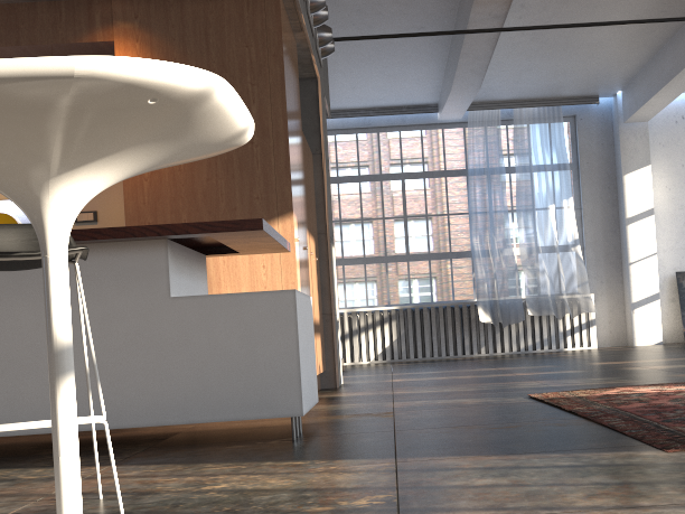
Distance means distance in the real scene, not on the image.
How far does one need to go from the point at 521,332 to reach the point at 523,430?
37.2ft

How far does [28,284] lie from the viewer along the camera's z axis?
4.39 m

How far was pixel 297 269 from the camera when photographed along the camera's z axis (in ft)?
21.2

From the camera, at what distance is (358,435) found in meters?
4.37

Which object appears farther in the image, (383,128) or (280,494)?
(383,128)

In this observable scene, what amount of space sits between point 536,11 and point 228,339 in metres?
8.06

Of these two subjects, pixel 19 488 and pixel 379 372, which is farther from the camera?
pixel 379 372

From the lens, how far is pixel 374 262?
620 inches

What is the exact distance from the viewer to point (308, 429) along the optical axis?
482cm

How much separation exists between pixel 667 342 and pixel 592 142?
11.2 ft

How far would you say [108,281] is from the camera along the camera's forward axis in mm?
4377

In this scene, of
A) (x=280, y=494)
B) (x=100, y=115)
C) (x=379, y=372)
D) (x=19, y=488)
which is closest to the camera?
(x=100, y=115)

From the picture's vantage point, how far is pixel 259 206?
21.3ft

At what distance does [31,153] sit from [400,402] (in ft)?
14.8

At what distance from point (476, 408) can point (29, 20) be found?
3820 millimetres

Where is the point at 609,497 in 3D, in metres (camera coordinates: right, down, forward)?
(0.66, 0.59, 2.37)

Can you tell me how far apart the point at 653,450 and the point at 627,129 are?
13.0 m

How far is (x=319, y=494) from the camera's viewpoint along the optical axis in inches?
109

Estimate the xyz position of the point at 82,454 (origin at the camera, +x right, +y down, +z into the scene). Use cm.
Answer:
(-114, 87, 442)

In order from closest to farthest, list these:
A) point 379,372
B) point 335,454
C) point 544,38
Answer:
point 335,454
point 379,372
point 544,38

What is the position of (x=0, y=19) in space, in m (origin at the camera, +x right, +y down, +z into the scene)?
(-2.18, -1.51, 6.68)

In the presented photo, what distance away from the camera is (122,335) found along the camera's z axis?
14.3ft

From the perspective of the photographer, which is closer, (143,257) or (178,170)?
(143,257)
